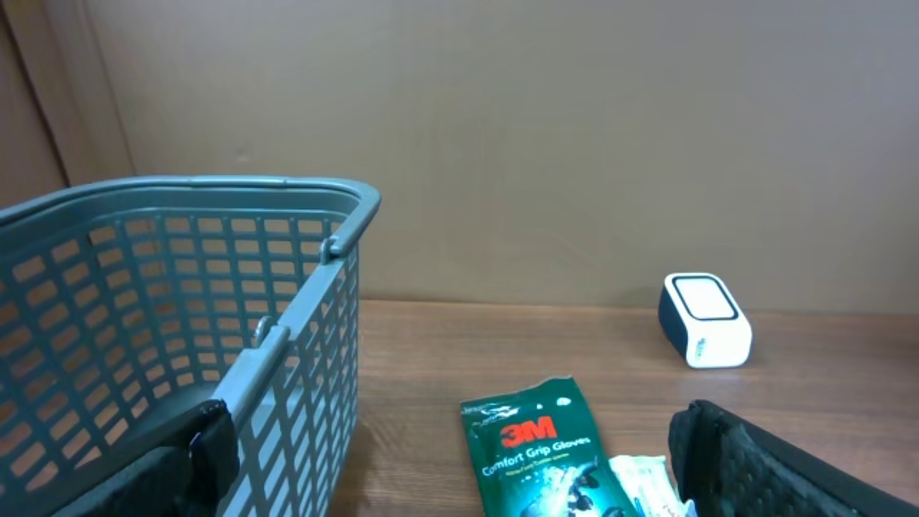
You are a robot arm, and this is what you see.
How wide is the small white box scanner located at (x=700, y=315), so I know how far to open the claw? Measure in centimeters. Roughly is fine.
approx. 10 centimeters
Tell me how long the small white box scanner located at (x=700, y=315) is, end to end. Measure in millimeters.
approx. 145 millimeters
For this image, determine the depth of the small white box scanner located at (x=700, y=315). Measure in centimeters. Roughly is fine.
approx. 63 centimeters
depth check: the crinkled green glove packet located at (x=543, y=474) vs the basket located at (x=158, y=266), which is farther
the basket
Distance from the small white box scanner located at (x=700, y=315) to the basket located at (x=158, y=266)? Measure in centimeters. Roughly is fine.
approx. 67 centimeters
